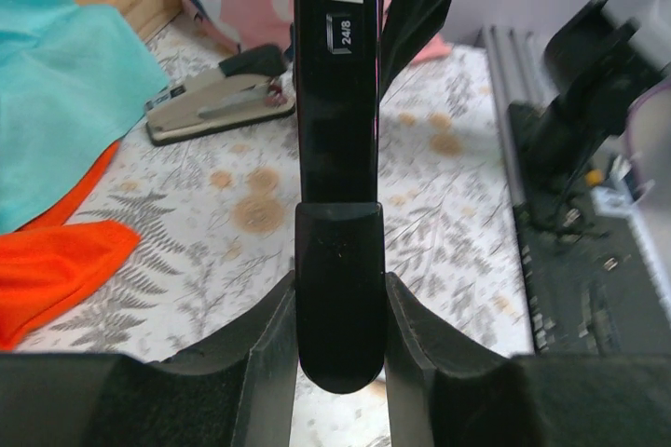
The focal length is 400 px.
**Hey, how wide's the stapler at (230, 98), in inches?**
~2.4 in.

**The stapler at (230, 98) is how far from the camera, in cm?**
~40.9 cm.

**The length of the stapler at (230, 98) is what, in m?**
~0.134 m.

